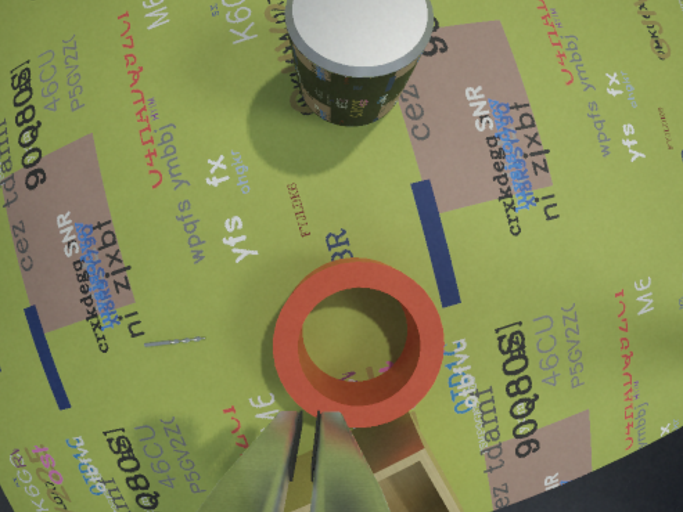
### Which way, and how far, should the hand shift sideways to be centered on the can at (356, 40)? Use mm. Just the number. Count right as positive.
18

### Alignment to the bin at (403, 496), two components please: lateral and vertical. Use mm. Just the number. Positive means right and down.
[62, 153]

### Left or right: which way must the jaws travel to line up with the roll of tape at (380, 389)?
right

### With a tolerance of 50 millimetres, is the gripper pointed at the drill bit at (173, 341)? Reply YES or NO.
NO

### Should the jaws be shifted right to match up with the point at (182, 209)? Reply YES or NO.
NO

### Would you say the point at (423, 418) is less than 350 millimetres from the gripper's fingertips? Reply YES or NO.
YES

